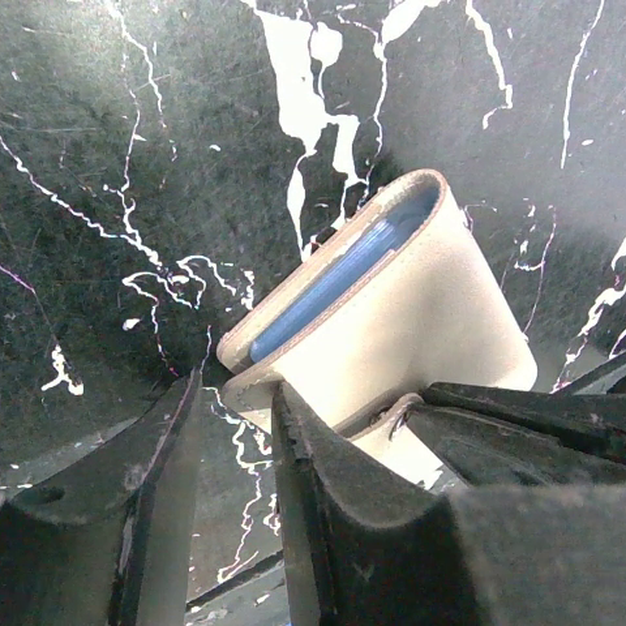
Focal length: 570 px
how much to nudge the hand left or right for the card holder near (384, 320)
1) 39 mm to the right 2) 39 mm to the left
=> 1)
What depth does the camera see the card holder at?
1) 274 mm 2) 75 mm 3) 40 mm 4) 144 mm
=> 4)
